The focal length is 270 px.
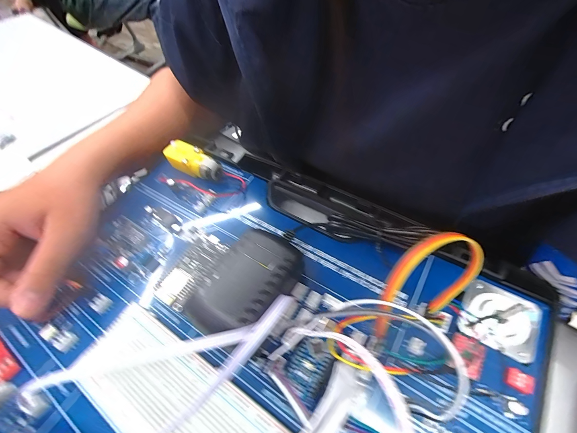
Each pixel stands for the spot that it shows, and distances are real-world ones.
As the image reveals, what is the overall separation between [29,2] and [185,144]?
4.940 feet

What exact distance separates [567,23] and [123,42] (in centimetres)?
234.6

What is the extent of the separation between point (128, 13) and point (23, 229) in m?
1.44

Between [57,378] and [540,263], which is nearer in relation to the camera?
[57,378]

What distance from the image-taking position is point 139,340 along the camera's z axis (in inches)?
7.10

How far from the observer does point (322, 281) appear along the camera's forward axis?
0.21 meters

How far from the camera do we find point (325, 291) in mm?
195

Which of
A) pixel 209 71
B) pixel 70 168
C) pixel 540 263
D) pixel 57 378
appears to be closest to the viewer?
pixel 57 378

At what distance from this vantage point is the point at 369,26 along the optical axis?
0.17 metres

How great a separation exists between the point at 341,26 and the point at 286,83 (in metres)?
0.05

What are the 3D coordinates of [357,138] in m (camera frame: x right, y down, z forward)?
(0.058, -0.065, 0.229)

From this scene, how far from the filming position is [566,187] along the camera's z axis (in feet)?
0.45

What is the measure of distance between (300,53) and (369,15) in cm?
4.6

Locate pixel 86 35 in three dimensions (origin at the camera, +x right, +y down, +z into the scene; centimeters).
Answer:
(-106.9, -95.6, 144.0)

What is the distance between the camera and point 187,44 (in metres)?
0.23

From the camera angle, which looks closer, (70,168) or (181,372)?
(181,372)

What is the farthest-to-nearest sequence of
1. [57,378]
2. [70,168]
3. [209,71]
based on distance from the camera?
[209,71], [70,168], [57,378]

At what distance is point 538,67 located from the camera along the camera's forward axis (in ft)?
0.44

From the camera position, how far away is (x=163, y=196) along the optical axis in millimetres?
265

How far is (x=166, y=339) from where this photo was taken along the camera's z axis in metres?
0.18

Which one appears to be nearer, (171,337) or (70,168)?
(171,337)

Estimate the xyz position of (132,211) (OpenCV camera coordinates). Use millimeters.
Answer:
(-148, -5, 257)

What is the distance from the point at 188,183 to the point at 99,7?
1.33 metres
